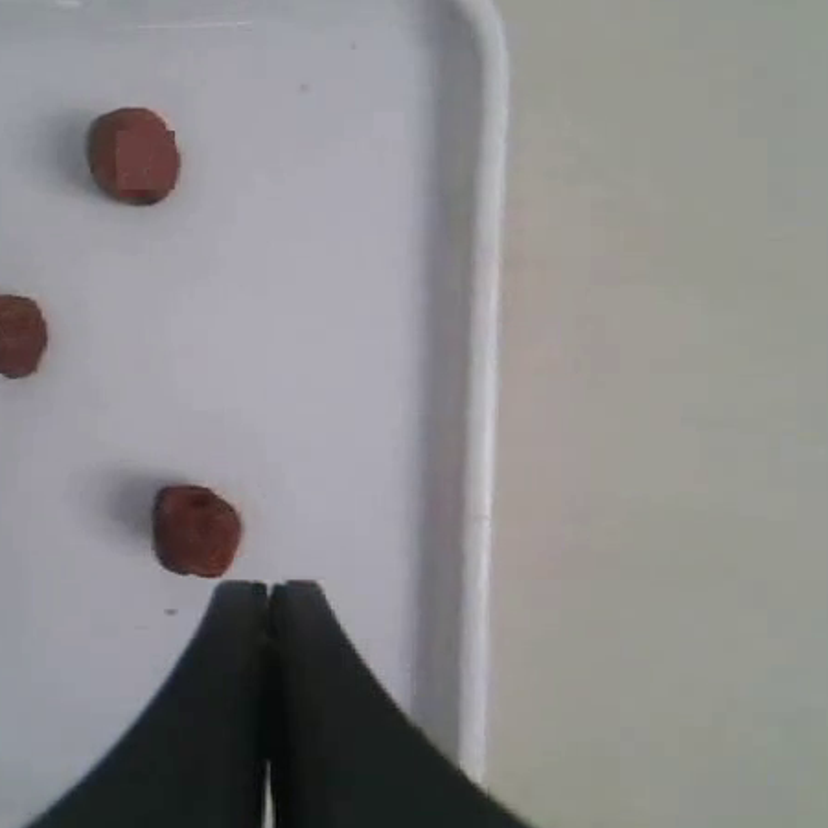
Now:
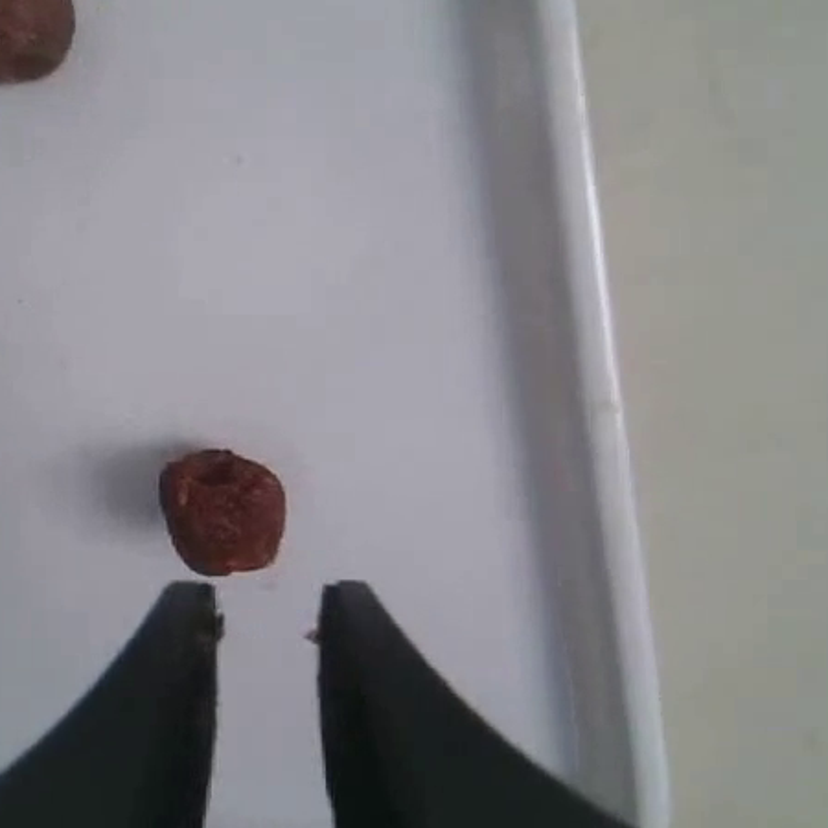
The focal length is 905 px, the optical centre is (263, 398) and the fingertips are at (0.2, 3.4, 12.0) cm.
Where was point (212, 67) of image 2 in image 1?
[261, 222]
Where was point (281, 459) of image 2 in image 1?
[243, 501]
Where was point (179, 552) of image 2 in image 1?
[155, 552]
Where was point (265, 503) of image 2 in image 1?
[227, 528]
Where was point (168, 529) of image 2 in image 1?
[152, 532]
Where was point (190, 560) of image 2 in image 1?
[163, 559]
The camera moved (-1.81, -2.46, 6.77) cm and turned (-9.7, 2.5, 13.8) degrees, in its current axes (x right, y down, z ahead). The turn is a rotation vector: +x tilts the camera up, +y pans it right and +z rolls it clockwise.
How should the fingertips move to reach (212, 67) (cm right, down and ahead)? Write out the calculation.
Same point in image 1: (261, 222)
Lens distortion: small
With the camera's turn undone = (261, 222) rotated by (9.7, -2.5, -13.8) degrees = (158, 68)
Shift in x = 158 − 212 = -54 px
Pixels from centre = 158 − 263 = -105 px
Depth = (focal length × move right − pixels from centre × move ahead) ÷ shift = (905 × (-1.81) − (-105) × 6.77) ÷ (-54) = (-1638.05 − (-710.85)) ÷ (-54) = -927.2 ÷ (-54) = 17.2 cm
Right of the camera = (x − centre x) × depth ÷ focal length = (212 − 263) × 17.2 ÷ 905 = -1.0 cm
Down from the camera = (y − centre y) × depth ÷ focal length = (67 − 398) × 17.2 ÷ 905 = -6.3 cm
From the fingertips = (right, down, depth) − fingertips = (-1.0, -6.3, 17.2) − (0.2, 3.4, 12.0) = (-1.2, -9.7, 5.2) cm
Would closing now pinch that exact spot? no
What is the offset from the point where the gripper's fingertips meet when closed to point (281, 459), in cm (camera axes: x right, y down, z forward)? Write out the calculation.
Same point in image 1: (243, 501)
Lens distortion: small
With the camera's turn undone = (243, 501) rotated by (9.7, -2.5, -13.8) degrees = (211, 355)
Shift in y = 355 − 459 = -104 px
Pixels from centre = 355 − 398 = -43 px
Depth = (focal length × move down − pixels from centre × move ahead) ÷ shift = (905 × (-2.46) − (-43) × 6.77) ÷ (-104) = (-2226.3 − (-291.11)) ÷ (-104) = -1935.19 ÷ (-104) = 18.6 cm
Right of the camera = (x − centre x) × depth ÷ focal length = (281 − 263) × 18.6 ÷ 905 = 0.4 cm
Down from the camera = (y − centre y) × depth ÷ focal length = (459 − 398) × 18.6 ÷ 905 = 1.3 cm
From the fingertips = (right, down, depth) − fingertips = (0.4, 1.3, 18.6) − (0.2, 3.4, 12.0) = (0.2, -2.1, 6.6) cm
Would closing now pinch that exact spot? no
